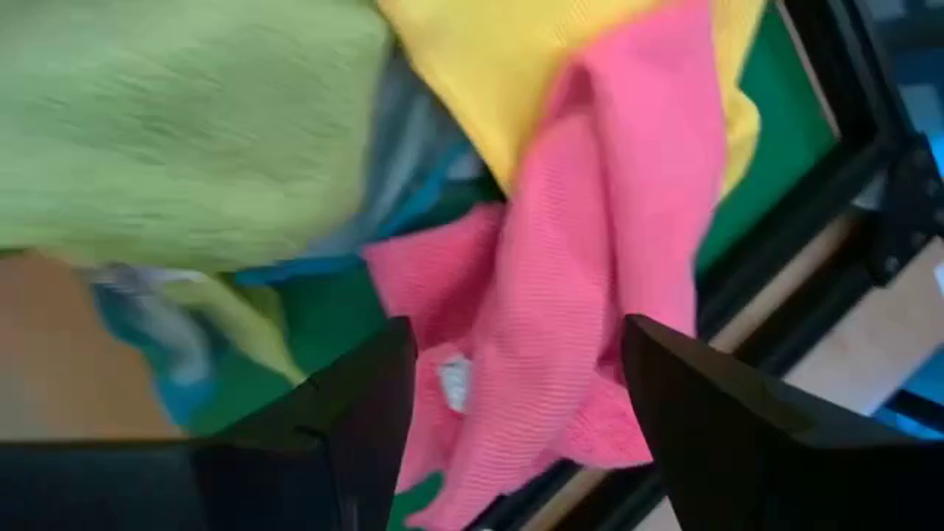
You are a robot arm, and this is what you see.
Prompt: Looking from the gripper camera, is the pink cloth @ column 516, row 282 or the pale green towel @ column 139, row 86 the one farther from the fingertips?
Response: pale green towel

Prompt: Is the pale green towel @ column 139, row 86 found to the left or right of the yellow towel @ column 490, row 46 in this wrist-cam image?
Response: left

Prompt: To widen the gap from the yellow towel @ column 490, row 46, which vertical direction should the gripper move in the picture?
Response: down

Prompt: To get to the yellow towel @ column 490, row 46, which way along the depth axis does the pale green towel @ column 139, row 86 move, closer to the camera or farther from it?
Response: farther

